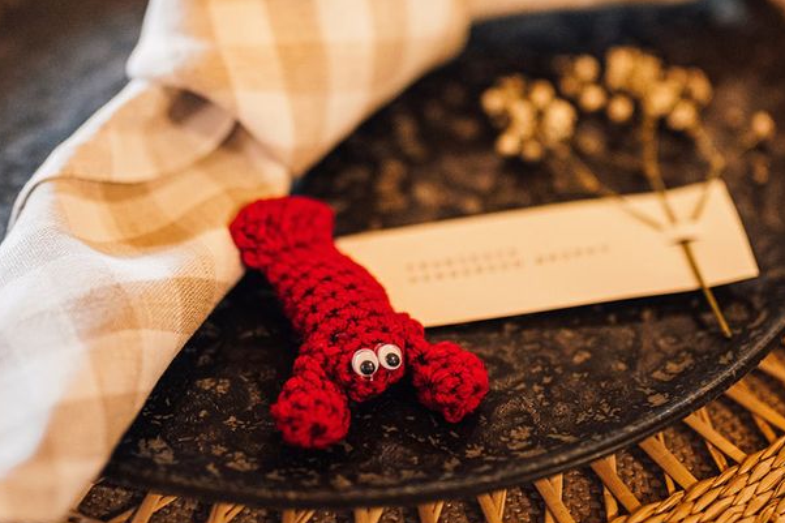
### Compute the depth of the beige place card in camera coordinates. Give it in millimetres.
339 millimeters

### What distance separates the crochet lobster tail from the camera, in millimetres?
316 millimeters

### What's the distance from my viewpoint to the red crochet lobster, in millimetres?
297 millimeters

### what depth is the dried flower sprig at
Give it in millimetres.
371 millimeters

### please estimate depth for the point at <553, 234>
Give it in millimetres.
344 millimeters

